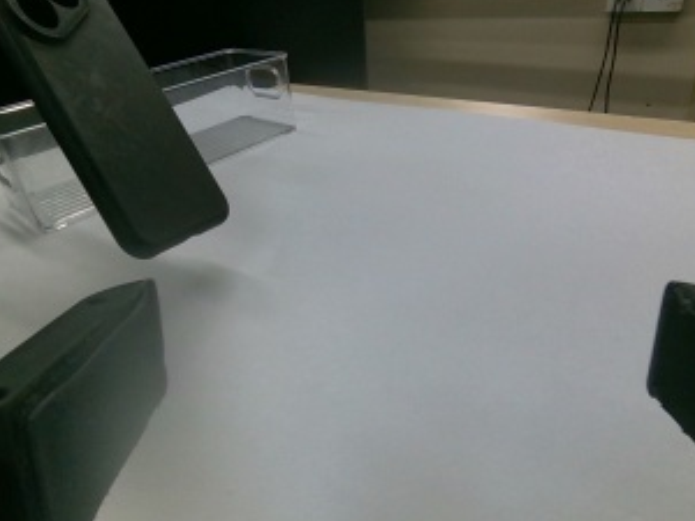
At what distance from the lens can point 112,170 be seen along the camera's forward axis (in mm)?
216

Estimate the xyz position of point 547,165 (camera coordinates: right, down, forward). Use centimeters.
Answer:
(14.7, -6.9, 36.5)

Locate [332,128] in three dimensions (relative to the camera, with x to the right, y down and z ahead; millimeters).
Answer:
(-14, -130, 496)

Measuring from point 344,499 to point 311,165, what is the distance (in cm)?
30.2

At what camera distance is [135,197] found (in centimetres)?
22.0

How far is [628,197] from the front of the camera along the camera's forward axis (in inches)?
12.24

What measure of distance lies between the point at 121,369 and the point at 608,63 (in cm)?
161.1

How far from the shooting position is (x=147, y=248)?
0.218 metres

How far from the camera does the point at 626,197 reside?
1.021ft

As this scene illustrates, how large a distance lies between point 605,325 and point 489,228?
0.101m

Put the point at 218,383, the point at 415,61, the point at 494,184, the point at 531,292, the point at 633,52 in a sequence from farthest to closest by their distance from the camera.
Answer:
the point at 415,61
the point at 633,52
the point at 494,184
the point at 531,292
the point at 218,383

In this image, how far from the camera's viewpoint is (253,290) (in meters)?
0.278

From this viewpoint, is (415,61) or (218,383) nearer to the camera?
(218,383)

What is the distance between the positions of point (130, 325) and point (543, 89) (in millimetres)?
1664

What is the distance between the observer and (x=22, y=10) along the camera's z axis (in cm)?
20.7

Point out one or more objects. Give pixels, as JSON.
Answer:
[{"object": "clear plastic tray", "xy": [216, 96]}]

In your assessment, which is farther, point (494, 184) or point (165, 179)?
point (494, 184)

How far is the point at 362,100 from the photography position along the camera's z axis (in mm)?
607
